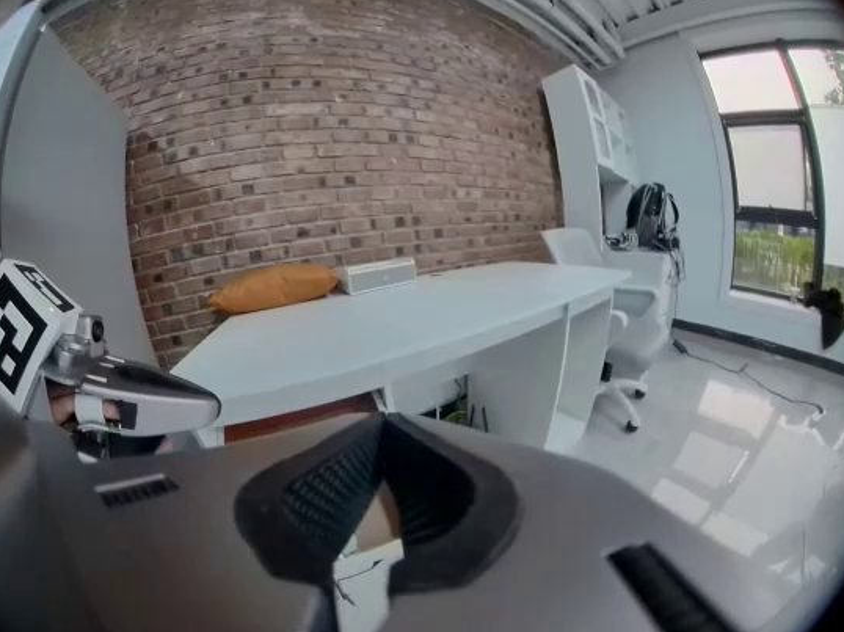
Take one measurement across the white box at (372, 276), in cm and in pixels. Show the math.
Actual size ≈ 25.9 cm
Opposite edges: (338, 282), (414, 270)
Size in pixels = √((414 − 338)² + (282 − 270)²) = 77 px
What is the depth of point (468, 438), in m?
0.083
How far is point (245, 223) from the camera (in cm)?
70.7
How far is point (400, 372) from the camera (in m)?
0.353
